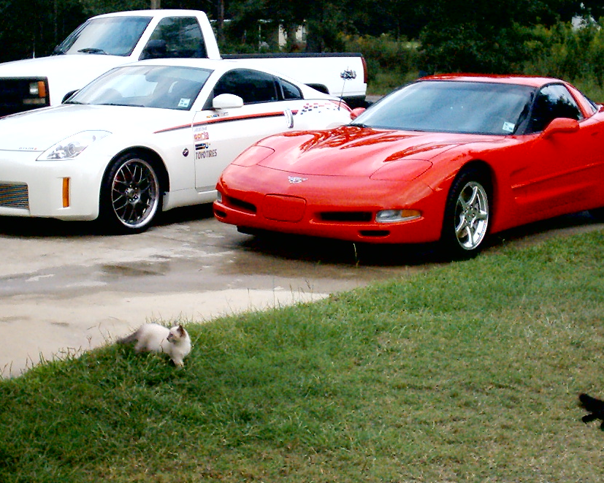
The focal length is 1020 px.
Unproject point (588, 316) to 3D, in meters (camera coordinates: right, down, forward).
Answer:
(1.60, 0.42, 5.71)

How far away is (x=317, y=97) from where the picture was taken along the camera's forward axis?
1083cm

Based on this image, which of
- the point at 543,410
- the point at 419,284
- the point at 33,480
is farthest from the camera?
the point at 419,284

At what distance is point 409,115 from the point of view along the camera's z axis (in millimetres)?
8628

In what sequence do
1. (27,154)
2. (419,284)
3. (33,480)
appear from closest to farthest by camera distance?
(33,480), (419,284), (27,154)

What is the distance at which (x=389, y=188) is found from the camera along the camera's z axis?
285 inches

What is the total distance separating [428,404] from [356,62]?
10.9m

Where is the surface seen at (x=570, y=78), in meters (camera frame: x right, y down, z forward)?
(7.61, -4.62, 28.86)

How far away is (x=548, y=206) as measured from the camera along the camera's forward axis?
843cm

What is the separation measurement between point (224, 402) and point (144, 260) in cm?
331

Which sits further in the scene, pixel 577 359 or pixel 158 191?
pixel 158 191

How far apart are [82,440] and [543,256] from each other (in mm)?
4323

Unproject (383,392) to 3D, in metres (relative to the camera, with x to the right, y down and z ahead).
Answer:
(0.36, 0.66, 4.50)

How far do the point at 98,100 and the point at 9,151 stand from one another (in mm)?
1603

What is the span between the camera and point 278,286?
673 centimetres

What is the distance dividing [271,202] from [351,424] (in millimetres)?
3587

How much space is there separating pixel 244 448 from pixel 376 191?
11.8 ft

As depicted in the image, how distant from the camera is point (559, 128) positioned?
819 cm

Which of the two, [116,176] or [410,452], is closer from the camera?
[410,452]

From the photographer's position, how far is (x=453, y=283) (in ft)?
21.2

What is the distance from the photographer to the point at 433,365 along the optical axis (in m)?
4.86

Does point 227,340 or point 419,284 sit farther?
point 419,284

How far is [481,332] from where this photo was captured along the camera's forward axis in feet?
17.6
